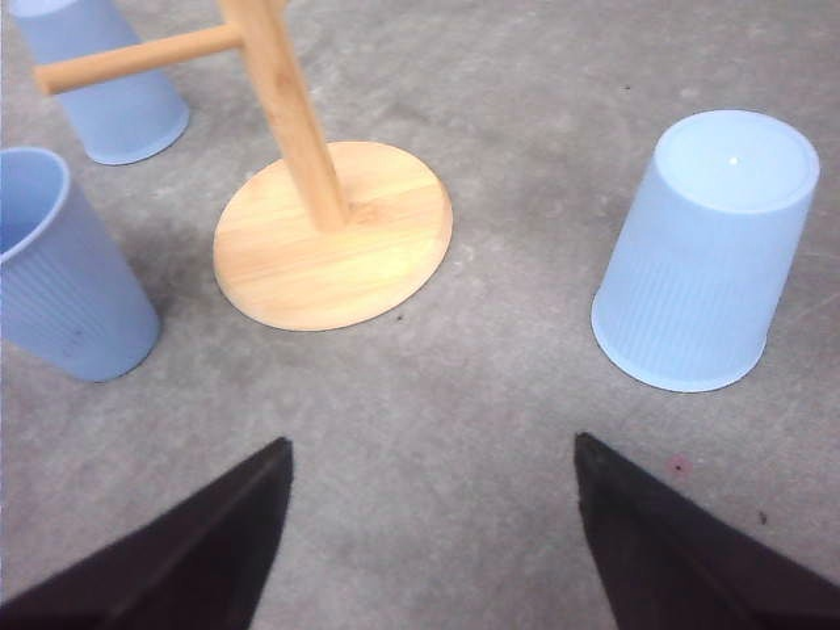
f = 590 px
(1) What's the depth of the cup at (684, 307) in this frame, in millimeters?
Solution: Around 247 mm.
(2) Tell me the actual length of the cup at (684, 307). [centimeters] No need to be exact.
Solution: Around 13 cm.
